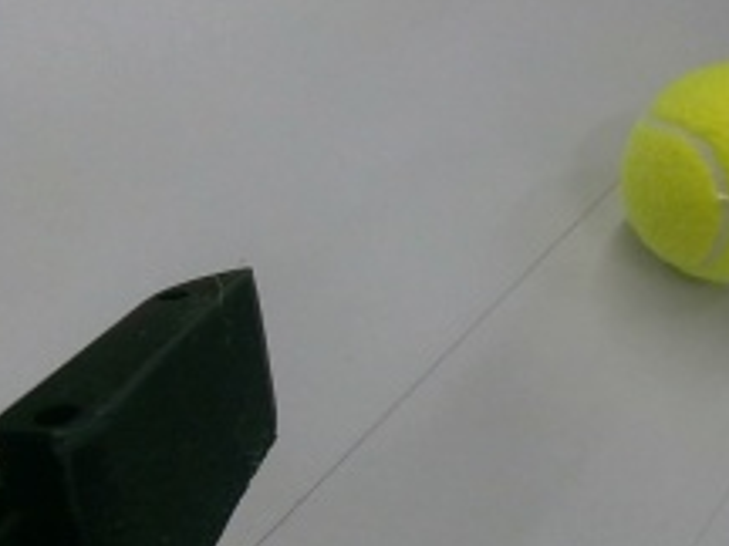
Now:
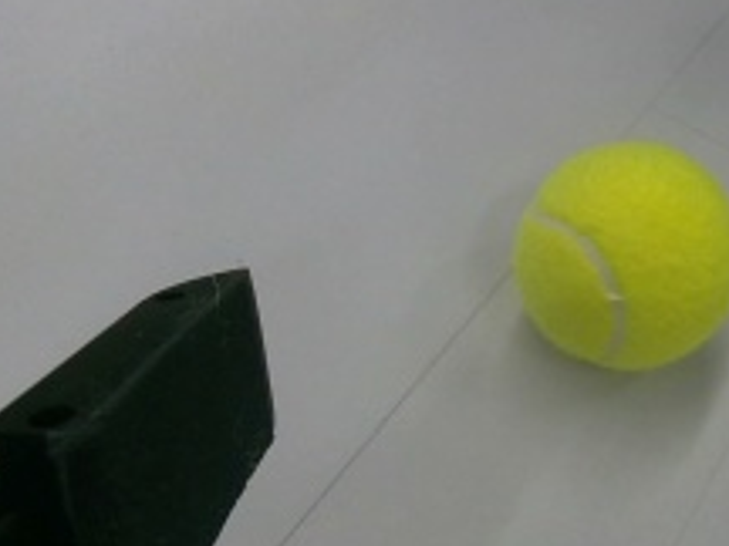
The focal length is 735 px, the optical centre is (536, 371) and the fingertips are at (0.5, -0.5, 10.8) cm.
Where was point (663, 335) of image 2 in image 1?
out of view
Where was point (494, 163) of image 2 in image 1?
[593, 95]
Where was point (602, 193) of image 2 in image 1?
[719, 99]
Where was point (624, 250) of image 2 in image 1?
out of view
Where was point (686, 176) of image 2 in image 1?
out of view
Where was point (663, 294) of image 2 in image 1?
out of view
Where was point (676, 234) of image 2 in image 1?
out of view
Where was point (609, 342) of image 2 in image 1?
[713, 243]
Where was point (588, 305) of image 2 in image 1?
[697, 205]
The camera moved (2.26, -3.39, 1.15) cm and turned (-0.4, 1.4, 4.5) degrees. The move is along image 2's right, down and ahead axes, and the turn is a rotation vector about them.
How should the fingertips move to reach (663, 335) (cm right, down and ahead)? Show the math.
Same point in image 1: out of view, so can't triangulate
Estimated depth ~ 19.8 cm
Right of the camera = (x - centre x) * depth / focal length = (663 - 536) * 19.8 / 735 = 3.4 cm
Down from the camera = (y - centre y) * depth / focal length = (335 - 371) * 19.8 / 735 = -1.0 cm
From the fingertips = (right, down, depth) - fingertips = (3.4, -1.0, 19.8) - (0.5, -0.5, 10.8) = (2.9, -0.5, 9.0) cm
Would the fingertips close on that exact spot? no
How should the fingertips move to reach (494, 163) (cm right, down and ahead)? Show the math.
Same point in image 1: (593, 95)
Lens distortion: small
Without the rotation = (593, 95) rotated by (0.4, -1.4, -4.5) degrees = (553, 87)
Disparity in y = 87 - 163 = -76 px
Pixels from centre = 87 - 371 = -284 px
Depth = (focal length * move down - pixels from centre * move ahead) / disparity = (735 * (-3.39) - (-284) * 1.15) / (-76) = (-2491.65 - (-326.6)) / (-76) = -2165.05 / (-76) = 28.5 cm
Right of the camera = (x - centre x) * depth / focal length = (494 - 536) * 28.5 / 735 = -1.6 cm
Down from the camera = (y - centre y) * depth / focal length = (163 - 371) * 28.5 / 735 = -8.1 cm
From the fingertips = (right, down, depth) - fingertips = (-1.6, -8.1, 28.5) - (0.5, -0.5, 10.8) = (-2.1, -7.6, 17.7) cm
Would the fingertips close on that exact spot? no
